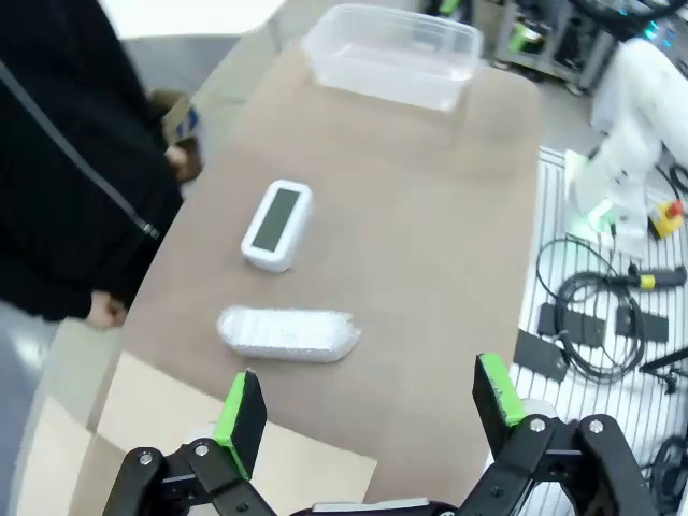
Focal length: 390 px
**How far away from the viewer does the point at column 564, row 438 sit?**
Roughly 8.6 cm.

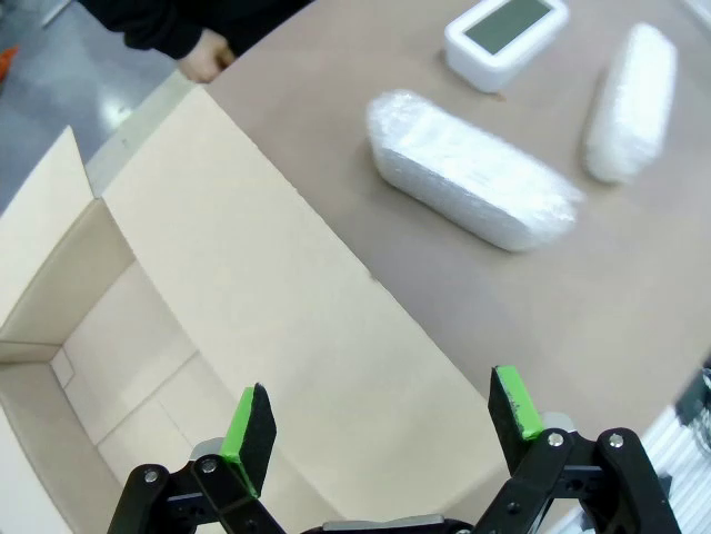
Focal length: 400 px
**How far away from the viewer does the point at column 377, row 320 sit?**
Roughly 23.1 cm.

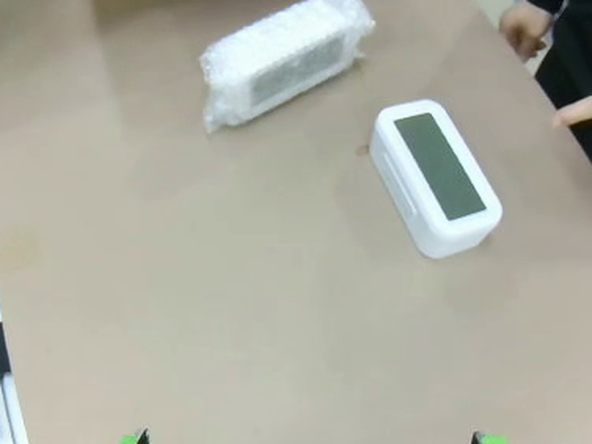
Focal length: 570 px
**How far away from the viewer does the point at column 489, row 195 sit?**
Roughly 47.1 cm.

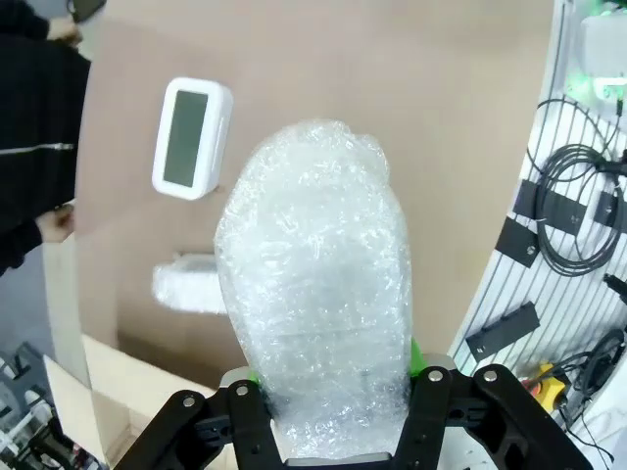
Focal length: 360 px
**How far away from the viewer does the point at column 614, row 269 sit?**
Roughly 54.1 cm.

